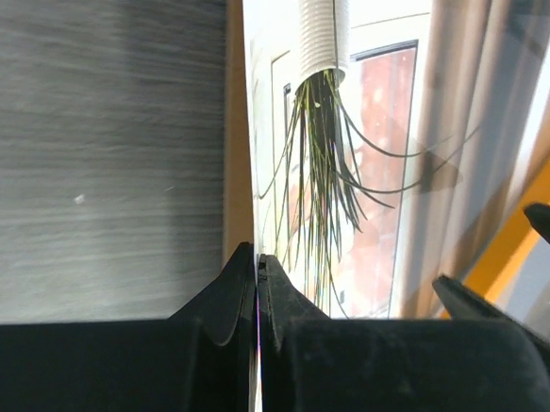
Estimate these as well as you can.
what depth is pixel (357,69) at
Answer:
approx. 19.5 cm
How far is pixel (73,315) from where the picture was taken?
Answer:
approx. 18.1 cm
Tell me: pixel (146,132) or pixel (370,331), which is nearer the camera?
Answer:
pixel (370,331)
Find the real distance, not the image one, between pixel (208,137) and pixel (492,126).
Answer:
approx. 20.3 cm
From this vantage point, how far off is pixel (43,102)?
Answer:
approx. 14.1 cm
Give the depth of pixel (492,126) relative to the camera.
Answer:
approx. 27.6 cm
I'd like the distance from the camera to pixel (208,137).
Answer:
approx. 17.7 cm
